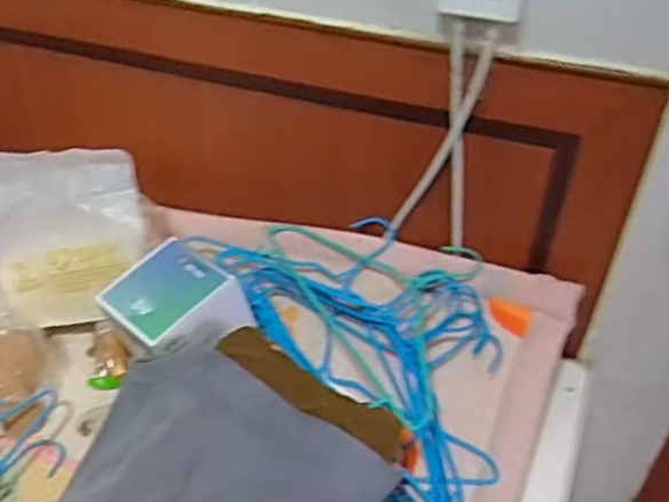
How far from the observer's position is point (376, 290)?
3.195ft

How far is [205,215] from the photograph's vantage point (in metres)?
1.115

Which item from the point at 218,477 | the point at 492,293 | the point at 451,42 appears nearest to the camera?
the point at 218,477

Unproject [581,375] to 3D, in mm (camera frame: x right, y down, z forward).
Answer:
(326, 167, 995)

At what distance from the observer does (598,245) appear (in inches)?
36.52

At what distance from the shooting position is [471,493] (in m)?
0.802

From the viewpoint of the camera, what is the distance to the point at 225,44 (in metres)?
0.989

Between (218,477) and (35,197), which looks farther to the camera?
(35,197)

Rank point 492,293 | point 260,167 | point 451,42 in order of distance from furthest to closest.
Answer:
1. point 260,167
2. point 492,293
3. point 451,42

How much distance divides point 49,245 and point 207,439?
15.53 inches

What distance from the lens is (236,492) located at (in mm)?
681

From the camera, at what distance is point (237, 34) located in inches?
38.55

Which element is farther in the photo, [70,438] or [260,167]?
[260,167]

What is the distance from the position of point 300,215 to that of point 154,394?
0.384 m

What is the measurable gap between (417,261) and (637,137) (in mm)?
285

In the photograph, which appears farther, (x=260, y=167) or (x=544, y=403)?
(x=260, y=167)

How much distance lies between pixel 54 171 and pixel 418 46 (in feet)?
1.528

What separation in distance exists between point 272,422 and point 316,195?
1.269ft

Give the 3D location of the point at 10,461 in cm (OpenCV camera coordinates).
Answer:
(-38.3, 24.9, 85.7)

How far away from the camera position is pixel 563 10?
867mm

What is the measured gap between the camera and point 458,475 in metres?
0.808

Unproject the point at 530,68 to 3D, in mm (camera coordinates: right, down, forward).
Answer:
(208, -189, 852)

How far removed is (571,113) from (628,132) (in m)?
0.064
